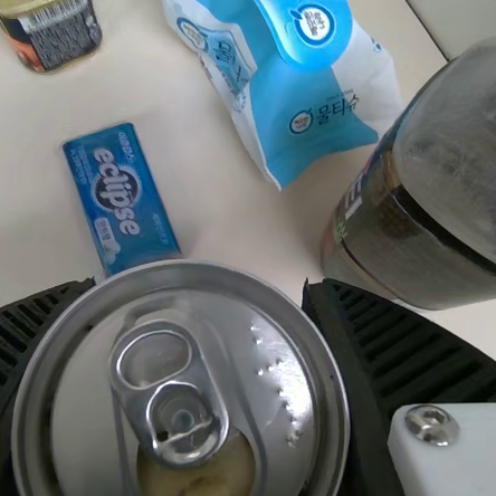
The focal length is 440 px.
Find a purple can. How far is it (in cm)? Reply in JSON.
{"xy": [183, 402], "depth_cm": 7.5}
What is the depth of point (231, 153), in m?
0.250
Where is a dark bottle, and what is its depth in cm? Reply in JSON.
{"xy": [457, 179], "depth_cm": 11.8}
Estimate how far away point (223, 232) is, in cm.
24.0
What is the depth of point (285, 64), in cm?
19.7
